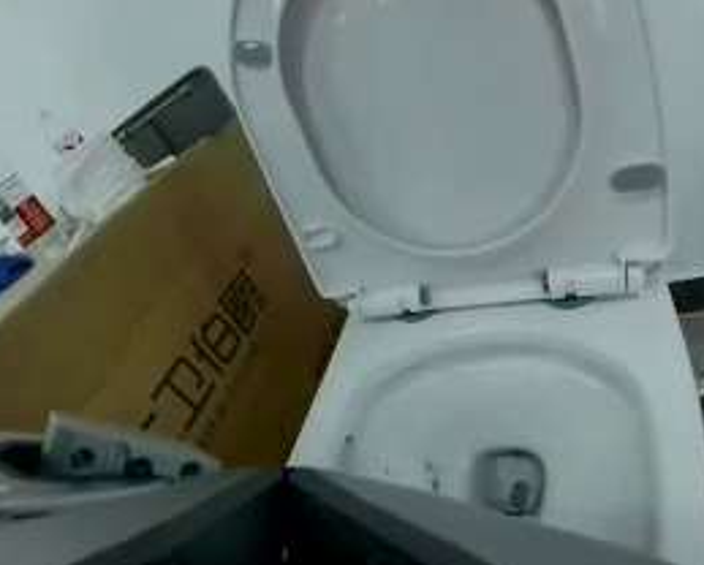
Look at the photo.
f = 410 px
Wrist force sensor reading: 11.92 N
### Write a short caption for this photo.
Open white toilet beside a cardboard box

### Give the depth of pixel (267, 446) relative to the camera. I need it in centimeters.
about 61.3cm

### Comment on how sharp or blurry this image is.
The image is somewhat soft and blurry, with little fine detail.

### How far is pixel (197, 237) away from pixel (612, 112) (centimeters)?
about 49.3cm

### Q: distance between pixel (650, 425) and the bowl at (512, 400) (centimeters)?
about 18.2cm

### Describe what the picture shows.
A white toilet with its seat raised stands next to a large brown cardboard box with Chinese characters on it, with bottles and other items on top of the box and part of a gripper along the bottom edge.

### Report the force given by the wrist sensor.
The wrist force sensor reads 11.92 N.

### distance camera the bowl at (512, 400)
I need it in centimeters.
about 45.4cm

